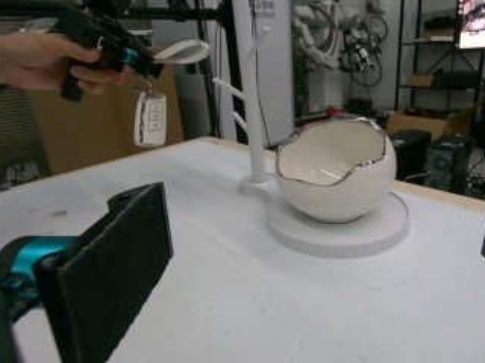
### In this picture, how far from the camera is the tag at (150, 102)?
15.5 inches.

### Is the white bowl at (337, 156)'s width under 3 inches? Answer yes or no.
No.

### How wide is the tag at (150, 102), so I know how far to open the claw?
1.4 inches.

